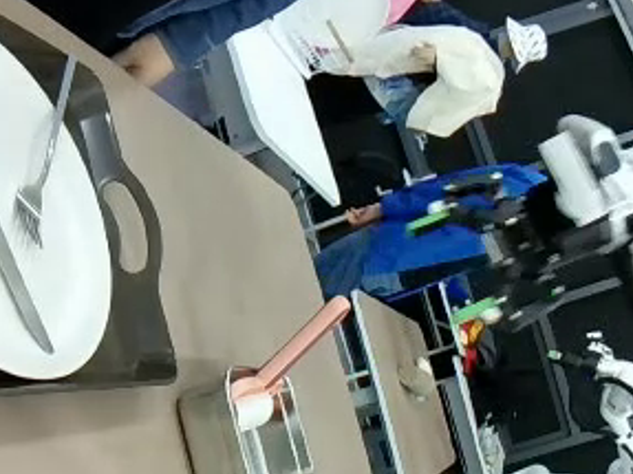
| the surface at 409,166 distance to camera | 552.2 cm |
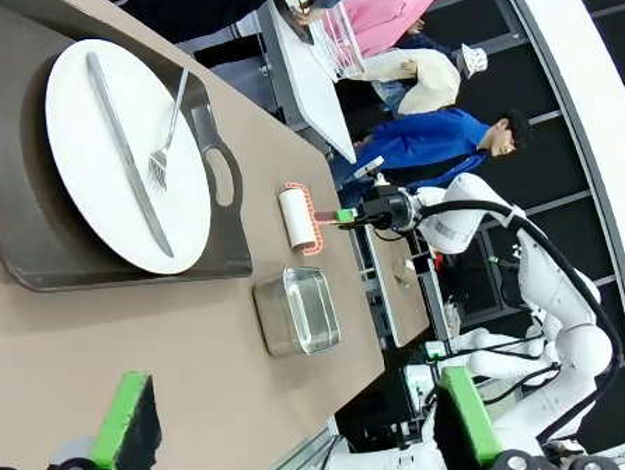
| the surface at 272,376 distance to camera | 67.0 cm |
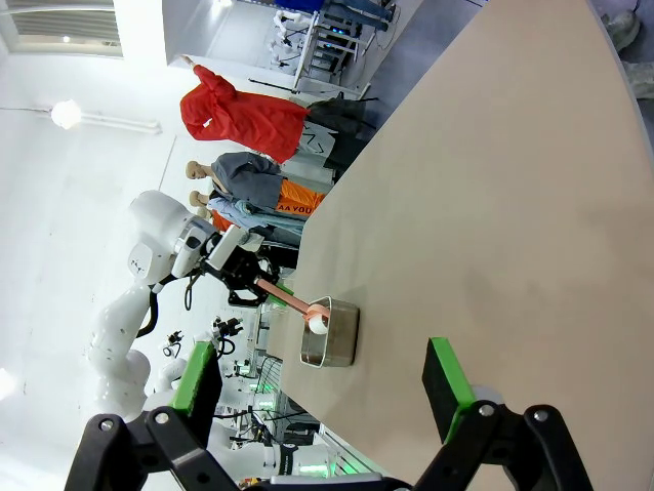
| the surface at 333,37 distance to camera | 398.8 cm |
